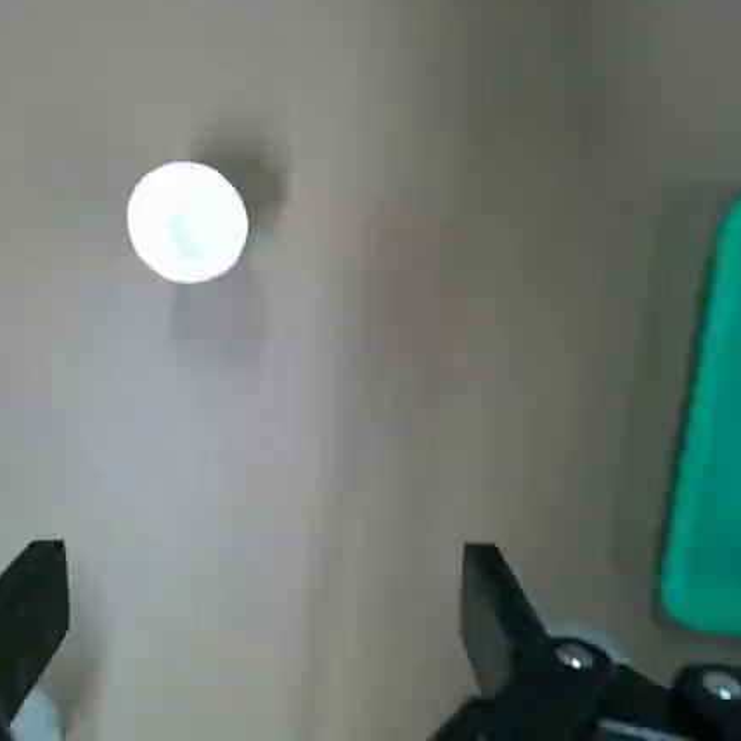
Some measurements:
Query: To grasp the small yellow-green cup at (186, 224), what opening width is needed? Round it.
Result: 8 centimeters.
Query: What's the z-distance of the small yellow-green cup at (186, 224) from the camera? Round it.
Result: 42 centimeters.
